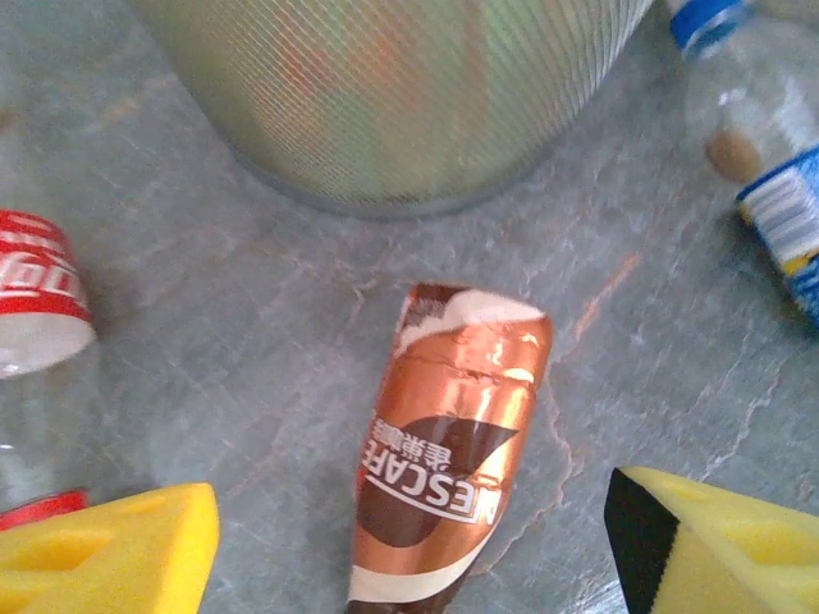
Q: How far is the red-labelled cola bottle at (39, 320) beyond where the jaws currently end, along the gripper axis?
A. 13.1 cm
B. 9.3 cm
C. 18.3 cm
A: B. 9.3 cm
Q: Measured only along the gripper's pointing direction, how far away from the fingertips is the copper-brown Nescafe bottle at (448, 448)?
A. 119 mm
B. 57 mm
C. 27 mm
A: B. 57 mm
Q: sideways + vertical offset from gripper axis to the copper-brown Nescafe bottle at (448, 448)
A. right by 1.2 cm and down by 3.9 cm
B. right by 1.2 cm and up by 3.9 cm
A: A. right by 1.2 cm and down by 3.9 cm
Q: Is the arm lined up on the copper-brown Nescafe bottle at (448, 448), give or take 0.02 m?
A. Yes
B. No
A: B. No
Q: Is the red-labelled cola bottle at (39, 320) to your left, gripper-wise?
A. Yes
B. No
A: A. Yes
